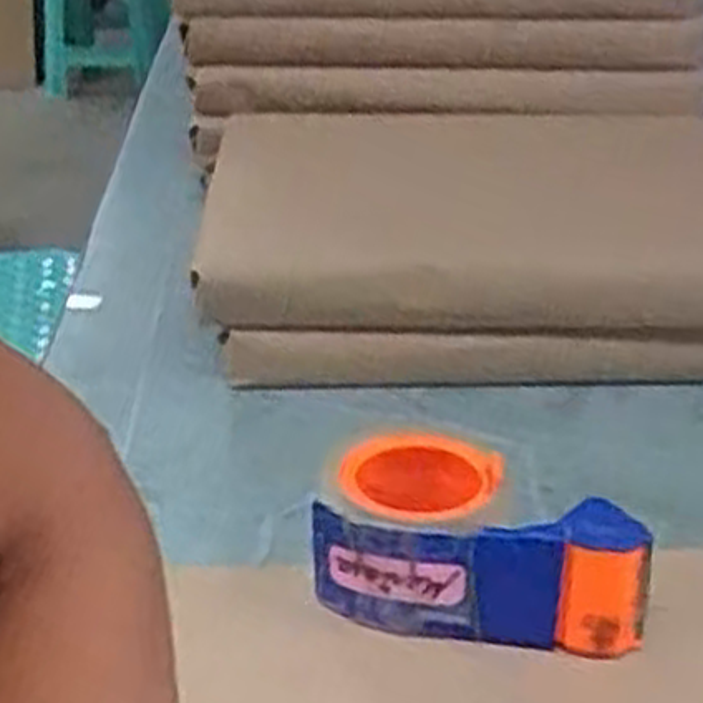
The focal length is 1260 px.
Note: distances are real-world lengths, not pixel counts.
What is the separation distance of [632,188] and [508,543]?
19.97 inches

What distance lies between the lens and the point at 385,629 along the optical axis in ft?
1.925

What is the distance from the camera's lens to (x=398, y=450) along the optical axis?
645 mm

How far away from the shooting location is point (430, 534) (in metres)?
0.559

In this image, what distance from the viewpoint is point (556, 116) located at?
1059 millimetres

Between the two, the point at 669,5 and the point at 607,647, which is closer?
the point at 607,647

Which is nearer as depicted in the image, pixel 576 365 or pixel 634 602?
pixel 634 602

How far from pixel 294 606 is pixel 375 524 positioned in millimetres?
67

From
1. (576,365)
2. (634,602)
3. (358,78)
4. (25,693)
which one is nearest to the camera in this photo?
(25,693)

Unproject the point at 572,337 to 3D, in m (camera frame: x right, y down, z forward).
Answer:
(0.139, -0.009, 0.786)

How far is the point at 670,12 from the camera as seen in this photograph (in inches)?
45.70

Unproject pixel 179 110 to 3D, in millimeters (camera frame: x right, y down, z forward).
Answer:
(-143, -202, 1060)

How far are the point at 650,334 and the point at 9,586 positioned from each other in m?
0.549

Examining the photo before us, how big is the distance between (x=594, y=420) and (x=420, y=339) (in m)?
0.116

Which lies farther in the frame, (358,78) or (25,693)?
(358,78)

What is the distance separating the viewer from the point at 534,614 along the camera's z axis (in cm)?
56.4

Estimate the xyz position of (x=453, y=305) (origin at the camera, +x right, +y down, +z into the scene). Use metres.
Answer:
(0.064, -0.029, 0.790)

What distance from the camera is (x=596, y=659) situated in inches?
22.34

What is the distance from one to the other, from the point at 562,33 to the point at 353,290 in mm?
419

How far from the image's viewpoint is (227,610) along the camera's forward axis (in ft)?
1.935

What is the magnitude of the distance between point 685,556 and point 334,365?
248 mm

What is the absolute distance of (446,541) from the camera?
55.9 centimetres

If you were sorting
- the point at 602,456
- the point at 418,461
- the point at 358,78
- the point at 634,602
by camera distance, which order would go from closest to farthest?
the point at 634,602
the point at 418,461
the point at 602,456
the point at 358,78
